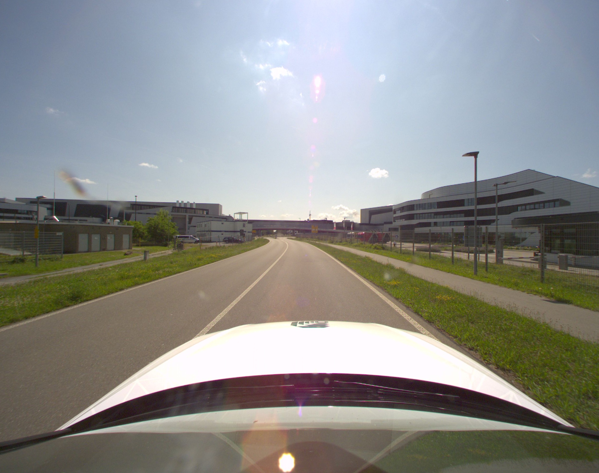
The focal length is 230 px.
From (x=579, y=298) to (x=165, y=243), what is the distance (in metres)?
52.2

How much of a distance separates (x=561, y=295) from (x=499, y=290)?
4.18ft

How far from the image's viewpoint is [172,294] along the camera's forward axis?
6.22 meters

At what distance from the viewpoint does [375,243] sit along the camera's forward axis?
26830 mm

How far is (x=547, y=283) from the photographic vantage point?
24.8 ft

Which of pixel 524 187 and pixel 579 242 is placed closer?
pixel 579 242

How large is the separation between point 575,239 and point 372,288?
6.57 m

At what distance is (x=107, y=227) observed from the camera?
2984cm

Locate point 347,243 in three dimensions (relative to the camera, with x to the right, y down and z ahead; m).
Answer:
(7.63, 1.02, 36.12)

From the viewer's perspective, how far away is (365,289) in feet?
21.2

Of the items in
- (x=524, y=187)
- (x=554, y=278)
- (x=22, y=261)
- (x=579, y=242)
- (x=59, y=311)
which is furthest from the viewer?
(x=524, y=187)

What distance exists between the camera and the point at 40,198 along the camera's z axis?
638 inches

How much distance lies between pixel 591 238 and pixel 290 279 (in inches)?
357

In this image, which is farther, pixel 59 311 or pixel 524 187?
pixel 524 187

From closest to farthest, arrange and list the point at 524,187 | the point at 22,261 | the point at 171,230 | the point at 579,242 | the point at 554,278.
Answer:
the point at 579,242 → the point at 554,278 → the point at 22,261 → the point at 171,230 → the point at 524,187

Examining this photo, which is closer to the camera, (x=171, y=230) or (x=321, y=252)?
(x=321, y=252)

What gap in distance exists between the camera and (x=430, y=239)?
50.4ft

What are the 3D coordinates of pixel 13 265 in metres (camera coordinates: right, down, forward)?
(-20.07, 2.01, 16.82)

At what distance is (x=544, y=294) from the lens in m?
6.28

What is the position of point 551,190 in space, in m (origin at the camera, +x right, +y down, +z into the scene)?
(67.50, -12.03, 59.28)

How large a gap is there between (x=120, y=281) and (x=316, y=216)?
213 ft

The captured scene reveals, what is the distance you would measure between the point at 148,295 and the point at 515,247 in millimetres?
12937

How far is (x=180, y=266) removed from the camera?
35.8ft
